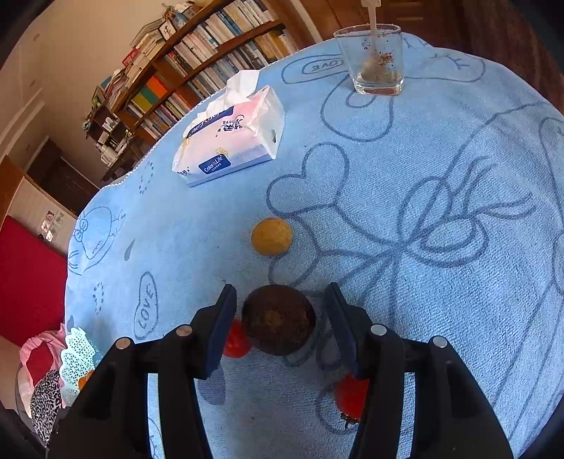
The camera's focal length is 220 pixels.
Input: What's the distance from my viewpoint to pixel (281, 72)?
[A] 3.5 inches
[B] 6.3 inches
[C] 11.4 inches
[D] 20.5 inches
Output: [C]
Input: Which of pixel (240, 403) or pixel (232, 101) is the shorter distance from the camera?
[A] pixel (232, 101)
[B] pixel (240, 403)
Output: [B]
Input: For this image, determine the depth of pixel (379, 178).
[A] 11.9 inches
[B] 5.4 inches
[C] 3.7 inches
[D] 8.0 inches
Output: [B]
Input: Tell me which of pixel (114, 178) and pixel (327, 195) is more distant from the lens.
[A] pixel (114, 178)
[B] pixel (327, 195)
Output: [A]
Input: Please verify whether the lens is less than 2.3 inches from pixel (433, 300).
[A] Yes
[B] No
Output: [B]
